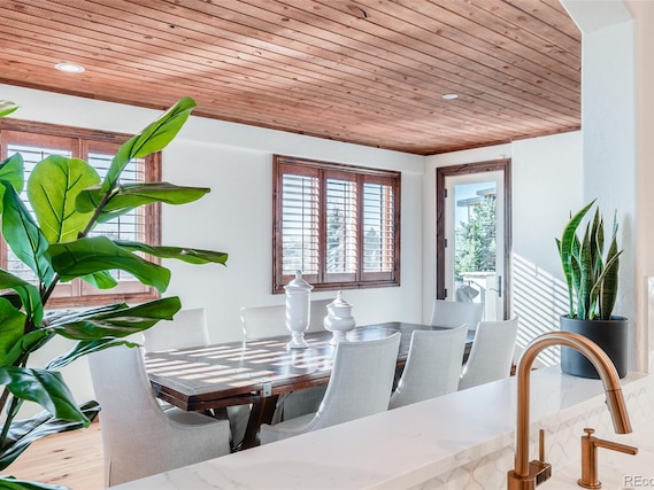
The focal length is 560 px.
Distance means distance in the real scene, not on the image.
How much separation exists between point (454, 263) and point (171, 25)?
4406 millimetres

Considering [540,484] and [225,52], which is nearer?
[540,484]

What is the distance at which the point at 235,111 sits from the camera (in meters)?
4.67

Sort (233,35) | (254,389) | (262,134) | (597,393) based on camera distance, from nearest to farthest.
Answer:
(597,393) < (254,389) < (233,35) < (262,134)

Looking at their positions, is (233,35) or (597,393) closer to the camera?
(597,393)

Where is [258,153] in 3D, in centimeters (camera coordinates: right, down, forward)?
(-64, -85, 519)

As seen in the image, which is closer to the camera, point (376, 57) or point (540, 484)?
point (540, 484)

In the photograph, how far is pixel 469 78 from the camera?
3.69 metres

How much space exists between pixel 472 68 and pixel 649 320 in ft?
7.24

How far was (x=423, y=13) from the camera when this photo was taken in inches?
105

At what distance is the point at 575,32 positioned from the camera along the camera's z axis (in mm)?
2898

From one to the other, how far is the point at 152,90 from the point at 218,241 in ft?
4.73

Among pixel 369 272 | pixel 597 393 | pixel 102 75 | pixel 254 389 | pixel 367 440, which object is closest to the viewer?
pixel 367 440

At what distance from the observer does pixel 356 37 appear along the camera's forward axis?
2.95 metres

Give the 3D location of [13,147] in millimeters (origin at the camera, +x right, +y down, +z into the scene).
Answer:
(-2156, -671, 3874)

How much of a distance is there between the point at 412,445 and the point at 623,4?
1442mm

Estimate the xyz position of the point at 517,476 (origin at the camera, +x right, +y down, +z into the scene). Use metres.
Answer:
(0.34, 0.41, 0.99)

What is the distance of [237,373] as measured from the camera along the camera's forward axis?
8.86ft

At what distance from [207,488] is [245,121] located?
4.43 m

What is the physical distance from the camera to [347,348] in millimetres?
2337

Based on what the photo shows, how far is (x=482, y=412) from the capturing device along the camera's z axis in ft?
4.03

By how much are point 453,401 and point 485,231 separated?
5.03 m

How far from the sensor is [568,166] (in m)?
5.32
